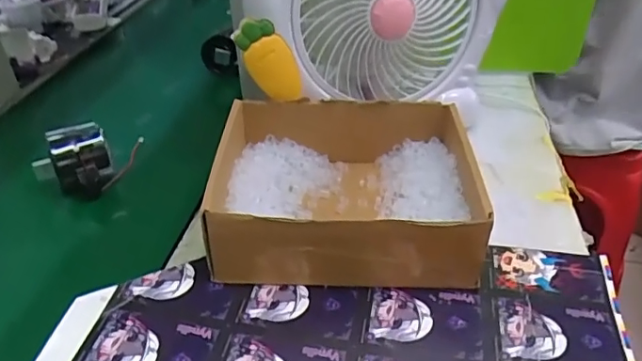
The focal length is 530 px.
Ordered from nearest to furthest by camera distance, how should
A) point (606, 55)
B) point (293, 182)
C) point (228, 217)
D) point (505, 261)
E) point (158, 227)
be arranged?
1. point (228, 217)
2. point (505, 261)
3. point (293, 182)
4. point (158, 227)
5. point (606, 55)

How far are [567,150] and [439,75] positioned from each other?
536 millimetres

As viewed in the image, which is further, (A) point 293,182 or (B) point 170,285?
(A) point 293,182

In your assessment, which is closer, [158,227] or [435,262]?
[435,262]

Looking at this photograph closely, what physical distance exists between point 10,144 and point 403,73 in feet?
1.59

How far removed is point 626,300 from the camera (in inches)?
52.99

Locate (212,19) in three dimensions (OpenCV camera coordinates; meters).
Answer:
(-0.211, -0.313, 1.029)

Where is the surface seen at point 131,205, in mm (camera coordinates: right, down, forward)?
(-206, 27, 577)

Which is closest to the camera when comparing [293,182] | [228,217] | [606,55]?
[228,217]

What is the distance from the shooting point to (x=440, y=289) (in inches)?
16.10

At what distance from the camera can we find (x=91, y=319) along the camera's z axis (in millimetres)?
380

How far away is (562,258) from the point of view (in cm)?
42.5

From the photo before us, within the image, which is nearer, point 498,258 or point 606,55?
point 498,258

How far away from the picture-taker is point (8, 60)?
0.65 metres

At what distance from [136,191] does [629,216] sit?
1.02 metres

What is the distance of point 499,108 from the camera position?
610 millimetres

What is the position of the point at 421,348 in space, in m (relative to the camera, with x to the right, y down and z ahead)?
(0.069, 0.116, 0.367)

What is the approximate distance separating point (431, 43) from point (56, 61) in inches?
20.31

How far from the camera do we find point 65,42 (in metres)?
0.79

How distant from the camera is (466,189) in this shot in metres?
0.43

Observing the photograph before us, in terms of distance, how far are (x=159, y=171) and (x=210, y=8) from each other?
532 millimetres

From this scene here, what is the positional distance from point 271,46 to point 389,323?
0.864 feet

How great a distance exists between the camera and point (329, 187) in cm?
50.2
